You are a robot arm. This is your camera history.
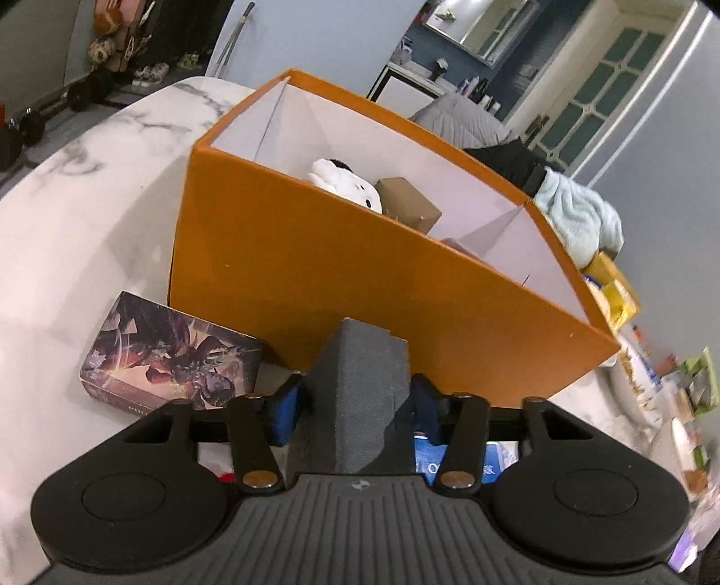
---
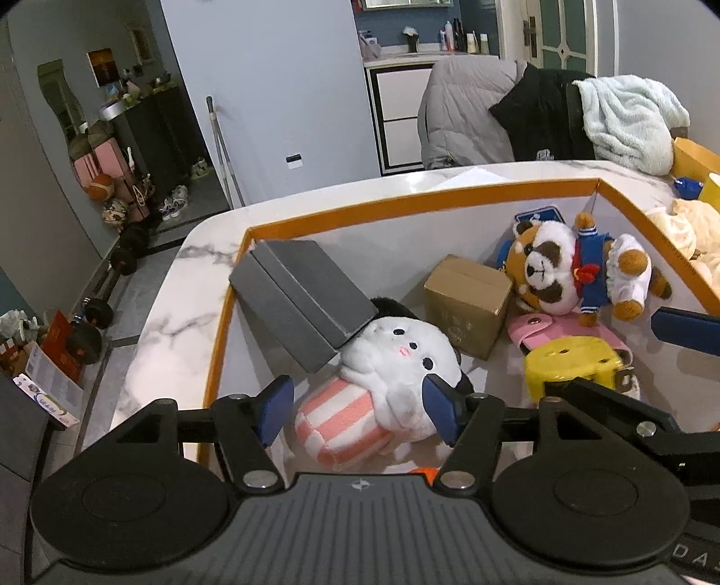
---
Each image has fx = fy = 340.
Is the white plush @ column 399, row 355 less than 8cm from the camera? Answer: No.
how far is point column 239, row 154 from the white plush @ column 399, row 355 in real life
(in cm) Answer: 178.3
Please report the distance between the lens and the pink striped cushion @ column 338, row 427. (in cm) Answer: 17.3
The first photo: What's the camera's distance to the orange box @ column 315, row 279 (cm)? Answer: 14.3
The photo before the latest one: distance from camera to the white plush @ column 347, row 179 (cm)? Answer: 23.9
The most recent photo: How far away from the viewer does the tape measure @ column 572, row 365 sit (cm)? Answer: 13.8
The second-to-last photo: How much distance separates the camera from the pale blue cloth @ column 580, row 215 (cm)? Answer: 67.4
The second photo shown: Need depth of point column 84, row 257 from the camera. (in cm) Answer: 173.3
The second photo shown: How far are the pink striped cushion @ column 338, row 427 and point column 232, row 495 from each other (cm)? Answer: 12.0
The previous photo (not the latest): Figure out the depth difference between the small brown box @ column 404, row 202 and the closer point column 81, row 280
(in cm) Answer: 13.0
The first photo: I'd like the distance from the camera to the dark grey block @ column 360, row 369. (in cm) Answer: 12.7
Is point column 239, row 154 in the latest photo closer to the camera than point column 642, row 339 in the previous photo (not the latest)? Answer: No.
